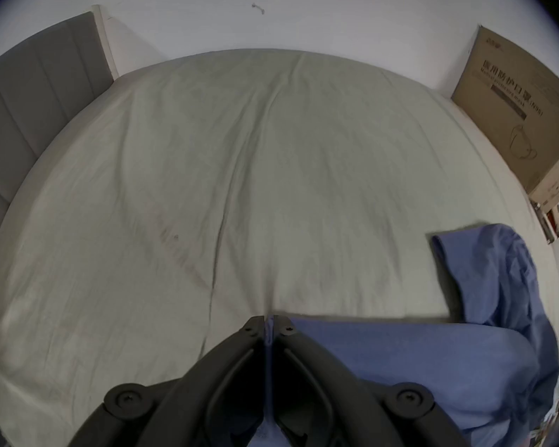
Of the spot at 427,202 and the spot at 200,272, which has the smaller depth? The spot at 200,272
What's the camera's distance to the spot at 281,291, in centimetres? 13.2cm
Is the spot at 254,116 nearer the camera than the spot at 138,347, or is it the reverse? The spot at 138,347
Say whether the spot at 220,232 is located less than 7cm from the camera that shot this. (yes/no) No
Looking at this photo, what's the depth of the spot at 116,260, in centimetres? 12.9cm
